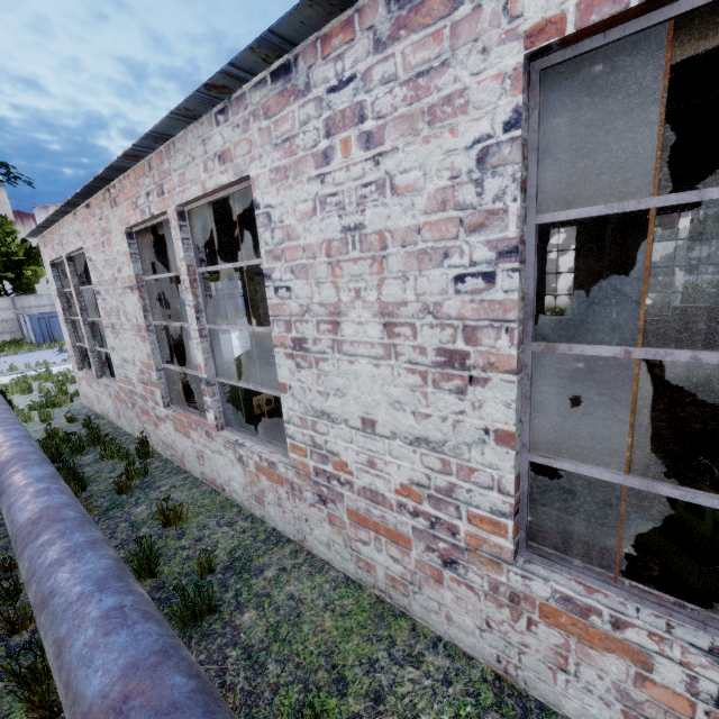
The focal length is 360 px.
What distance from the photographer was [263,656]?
3207 millimetres

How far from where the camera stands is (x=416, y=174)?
241 centimetres

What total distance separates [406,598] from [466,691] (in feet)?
2.65

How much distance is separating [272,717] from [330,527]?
156 cm

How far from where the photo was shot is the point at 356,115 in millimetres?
2604

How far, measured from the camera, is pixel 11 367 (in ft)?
55.4

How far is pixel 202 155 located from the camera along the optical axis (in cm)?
398

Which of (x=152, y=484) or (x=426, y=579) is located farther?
(x=152, y=484)

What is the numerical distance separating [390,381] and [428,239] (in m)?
1.14

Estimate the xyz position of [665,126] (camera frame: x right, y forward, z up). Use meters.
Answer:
(3.70, 4.34, 2.82)

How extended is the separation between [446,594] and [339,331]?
8.07 feet

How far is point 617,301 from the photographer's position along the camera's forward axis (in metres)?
11.9

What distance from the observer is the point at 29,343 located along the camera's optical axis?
1029 inches

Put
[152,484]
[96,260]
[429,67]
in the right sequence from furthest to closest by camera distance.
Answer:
[96,260]
[152,484]
[429,67]

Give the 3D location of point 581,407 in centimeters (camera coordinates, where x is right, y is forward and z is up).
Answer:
(474, 768, -102)

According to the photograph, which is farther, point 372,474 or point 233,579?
point 233,579

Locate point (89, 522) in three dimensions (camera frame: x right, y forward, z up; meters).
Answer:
(-2.53, 3.36, -1.53)

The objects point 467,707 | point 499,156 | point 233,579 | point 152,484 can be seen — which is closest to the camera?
point 499,156

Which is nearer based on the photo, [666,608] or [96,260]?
[666,608]

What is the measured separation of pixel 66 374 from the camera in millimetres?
15336

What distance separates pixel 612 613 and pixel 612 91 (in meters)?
4.07

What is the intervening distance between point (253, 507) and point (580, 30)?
5661mm

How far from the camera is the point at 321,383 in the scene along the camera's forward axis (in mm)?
3543
